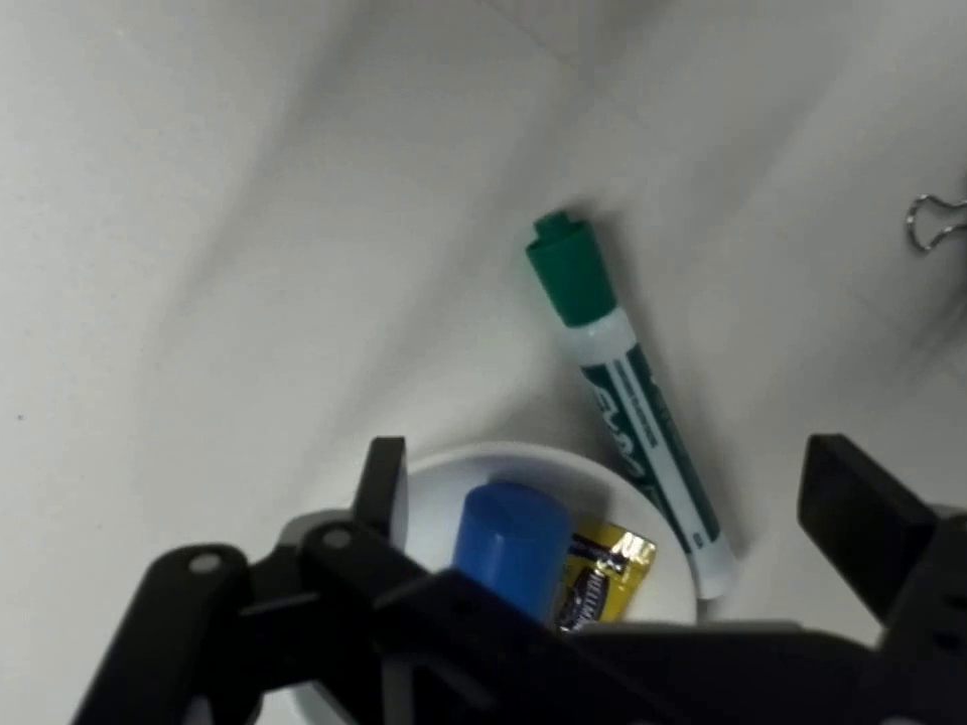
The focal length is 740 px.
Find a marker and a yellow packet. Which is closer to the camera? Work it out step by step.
Marker: at (566, 258), depth: about 18.3 cm
Yellow packet: at (610, 552), depth: about 21.5 cm
Comparison: 18.3 < 21.5
Closer to the camera: marker
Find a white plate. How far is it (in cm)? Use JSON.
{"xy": [539, 466], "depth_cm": 20.0}
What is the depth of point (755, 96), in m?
0.19
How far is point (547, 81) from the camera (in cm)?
18.6
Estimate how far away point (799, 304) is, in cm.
21.1
